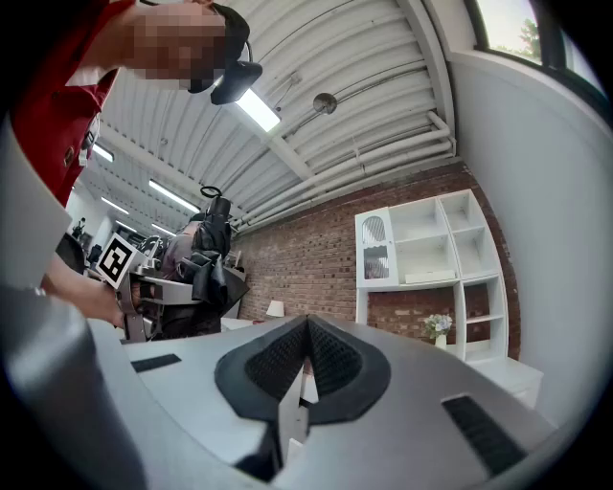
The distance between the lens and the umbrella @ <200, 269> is 0.17 m.
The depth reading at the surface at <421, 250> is 1.05 m.
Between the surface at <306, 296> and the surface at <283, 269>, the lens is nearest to the surface at <306, 296>.
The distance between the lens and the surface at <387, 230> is 1.08 m.
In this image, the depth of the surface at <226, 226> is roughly 0.26 m.
